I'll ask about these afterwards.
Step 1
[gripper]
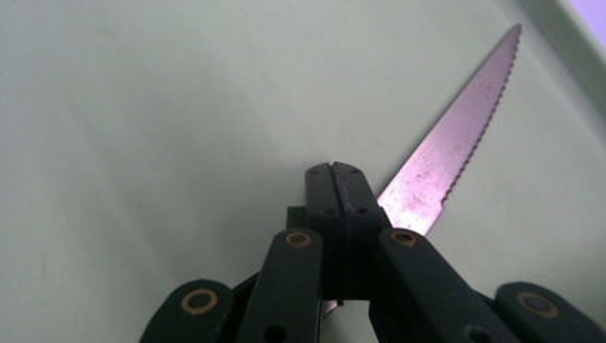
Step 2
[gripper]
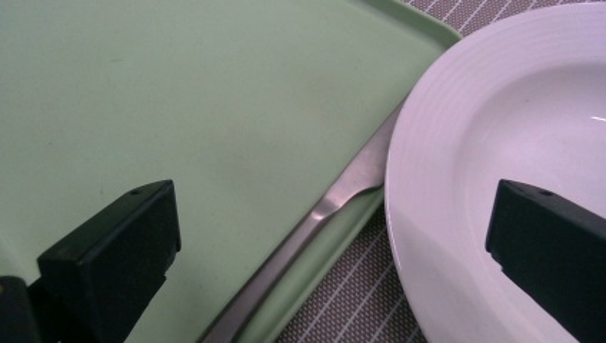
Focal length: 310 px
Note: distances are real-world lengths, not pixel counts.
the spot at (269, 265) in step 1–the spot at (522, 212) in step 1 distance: 9 centimetres
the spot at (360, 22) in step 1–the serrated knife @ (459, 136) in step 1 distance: 6 centimetres
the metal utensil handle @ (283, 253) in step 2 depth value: 16 centimetres
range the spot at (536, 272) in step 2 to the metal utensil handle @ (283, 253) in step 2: 11 centimetres
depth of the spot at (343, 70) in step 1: 11 centimetres
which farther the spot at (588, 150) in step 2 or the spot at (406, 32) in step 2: the spot at (406, 32) in step 2
